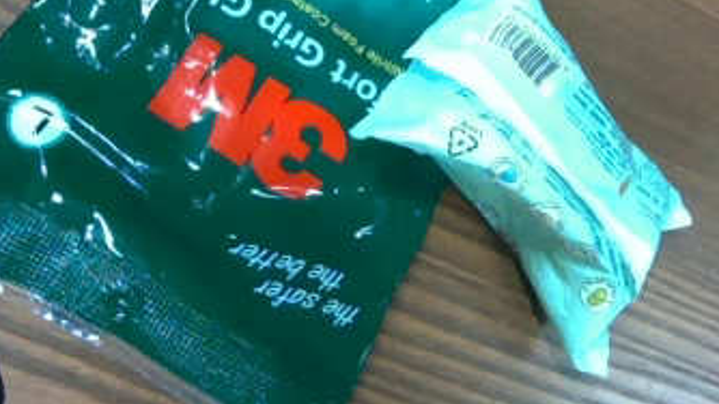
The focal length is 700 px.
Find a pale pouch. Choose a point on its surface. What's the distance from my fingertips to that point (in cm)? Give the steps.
Where the fingertips would meet: pixel (385, 370), depth ≈ 9.5 cm
Pale pouch: pixel (543, 155), depth ≈ 21.6 cm
Forward = object depth - fingertip depth = 21.6 - 9.5 = 12.1 cm
Right of the fingertips ≈ 4.7 cm
Down from the fingertips ≈ -2.4 cm
Straight-line distance = √(forward² + right² + down²) = √(12.1² + 4.7² + (-2.4)²) = 13.2 cm
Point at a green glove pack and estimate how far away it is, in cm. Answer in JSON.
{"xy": [265, 82], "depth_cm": 21.8}
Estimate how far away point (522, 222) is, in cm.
22.2
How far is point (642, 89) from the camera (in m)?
0.297
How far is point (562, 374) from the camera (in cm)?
25.1
